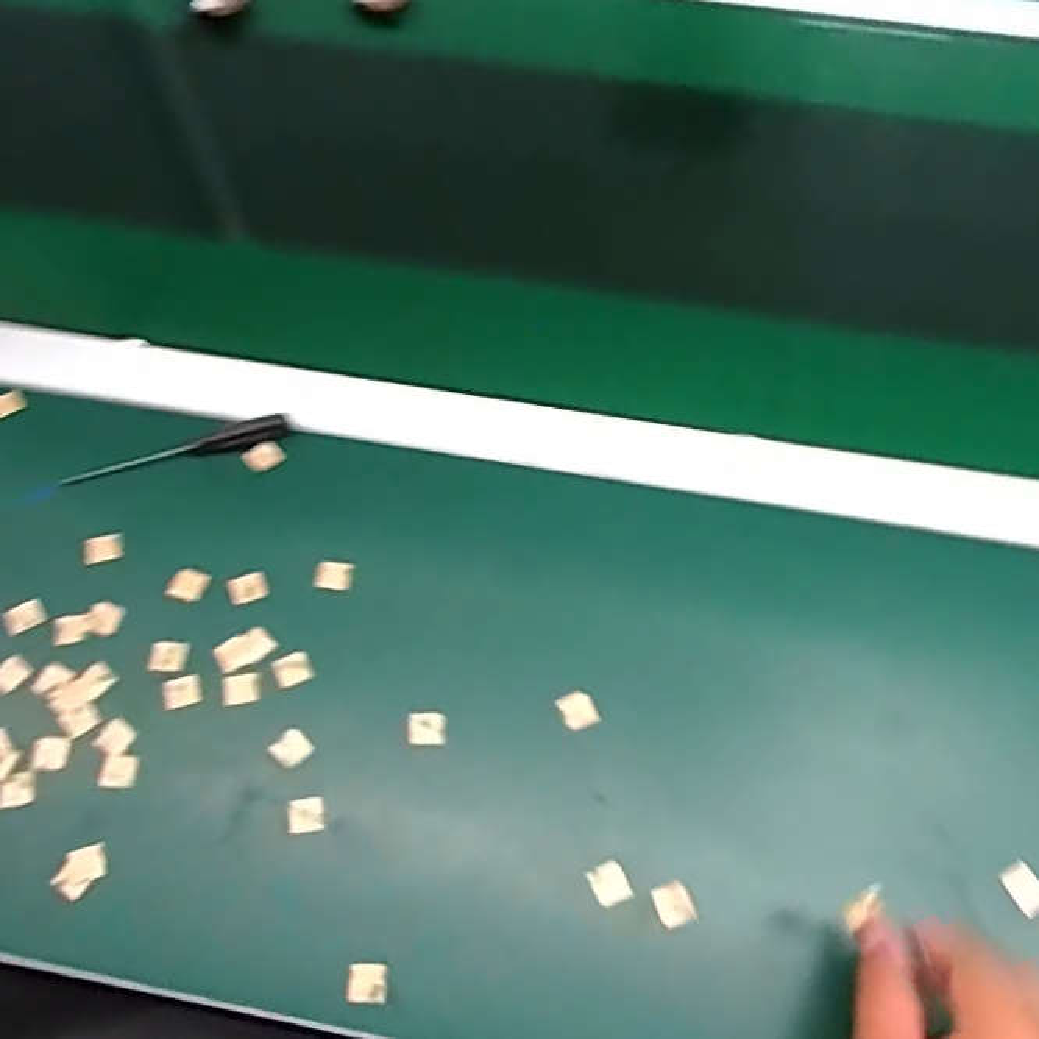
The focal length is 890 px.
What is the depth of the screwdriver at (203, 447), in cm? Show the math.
Edges: (58, 485), (290, 422)
Real size across the line of sight ~ 14.1 cm
Size in pixels = sqrt((290 - 58)**2 + (485 - 422)**2) = 240 px
Depth = focal length * real size / size in pixels = 890 * 14.1 / 240 = 52.3 cm
